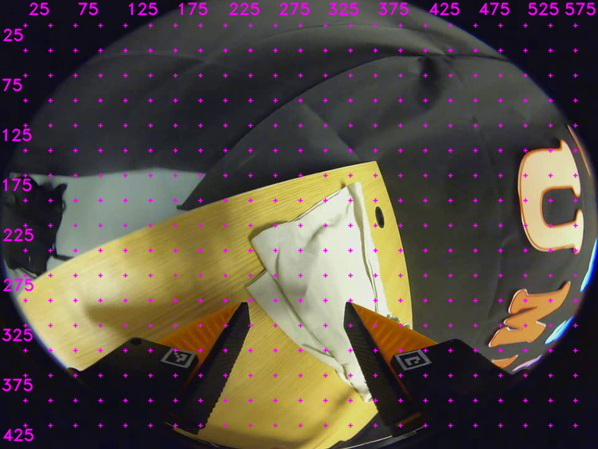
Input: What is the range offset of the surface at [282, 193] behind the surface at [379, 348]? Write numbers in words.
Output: Eighteen centimetres.
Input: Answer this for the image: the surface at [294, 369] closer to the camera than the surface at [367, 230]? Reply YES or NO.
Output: YES.
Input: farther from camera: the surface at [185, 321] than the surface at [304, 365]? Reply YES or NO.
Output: NO.
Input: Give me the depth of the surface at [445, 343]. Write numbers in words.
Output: Six centimetres.
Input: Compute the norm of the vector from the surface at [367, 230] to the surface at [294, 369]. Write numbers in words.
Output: Twenty-nine centimetres.
